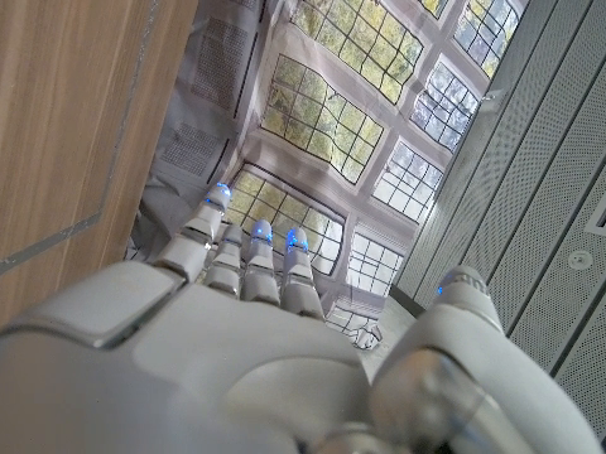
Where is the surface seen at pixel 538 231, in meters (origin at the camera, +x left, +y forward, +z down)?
(-1.065, 1.312, 0.021)

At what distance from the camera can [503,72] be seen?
5.792 feet

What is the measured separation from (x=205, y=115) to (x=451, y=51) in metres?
0.696

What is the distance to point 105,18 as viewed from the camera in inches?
12.48

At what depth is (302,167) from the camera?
2.434ft

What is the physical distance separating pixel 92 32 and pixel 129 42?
0.101m

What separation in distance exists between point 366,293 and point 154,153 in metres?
0.738

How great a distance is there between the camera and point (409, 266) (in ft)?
6.323

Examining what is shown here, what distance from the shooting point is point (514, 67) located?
1.715 m

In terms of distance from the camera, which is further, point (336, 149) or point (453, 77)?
point (453, 77)

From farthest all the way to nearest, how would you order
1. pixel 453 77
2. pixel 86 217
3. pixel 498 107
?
pixel 498 107
pixel 453 77
pixel 86 217

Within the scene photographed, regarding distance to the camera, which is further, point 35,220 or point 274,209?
point 274,209

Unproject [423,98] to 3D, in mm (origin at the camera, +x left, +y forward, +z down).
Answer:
(-345, 831, -339)

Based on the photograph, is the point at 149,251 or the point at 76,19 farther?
the point at 149,251

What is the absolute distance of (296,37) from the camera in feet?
2.177

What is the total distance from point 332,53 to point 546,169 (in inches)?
50.09

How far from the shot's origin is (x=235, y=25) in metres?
0.657

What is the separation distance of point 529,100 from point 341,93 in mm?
1423

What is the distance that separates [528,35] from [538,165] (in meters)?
0.808

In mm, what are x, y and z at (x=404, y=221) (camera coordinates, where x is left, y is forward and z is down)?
(-327, 922, -15)

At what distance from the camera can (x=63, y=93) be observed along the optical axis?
287mm

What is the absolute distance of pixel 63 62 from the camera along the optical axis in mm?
273

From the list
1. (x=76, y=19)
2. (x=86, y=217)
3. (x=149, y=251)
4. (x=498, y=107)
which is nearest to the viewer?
(x=76, y=19)
